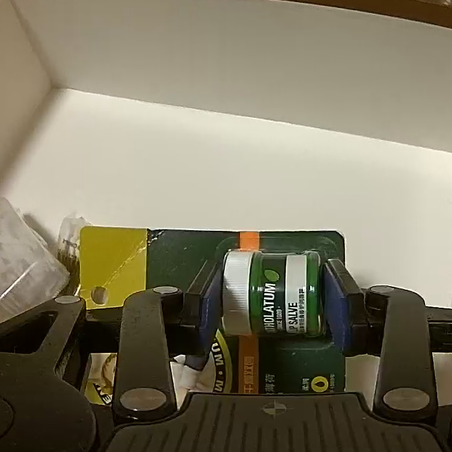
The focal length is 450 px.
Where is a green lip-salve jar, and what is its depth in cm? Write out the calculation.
Position in the image: (270, 296)
Edges: (272, 253), (272, 335)
Span in the image = 335 − 253 = 82 px
Actual span ≈ 2.6 cm
Depth = focal length × actual span ÷ span in the image = 450 × 2.6 ÷ 82 = 14.3 cm
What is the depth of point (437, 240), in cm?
26.0
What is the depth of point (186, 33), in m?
0.269
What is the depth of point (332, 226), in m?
0.270
